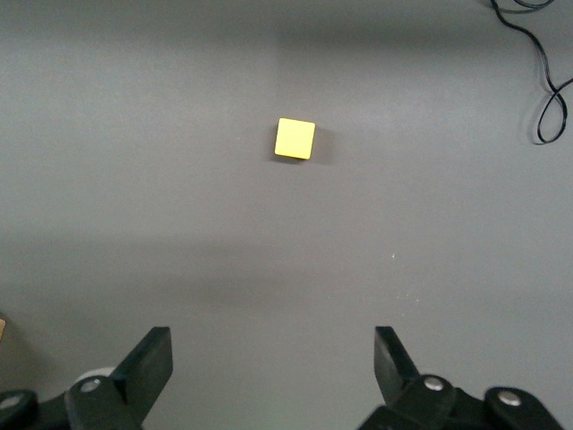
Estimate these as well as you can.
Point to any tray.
I can't see the tray here.

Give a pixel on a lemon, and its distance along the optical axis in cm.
I don't see a lemon.

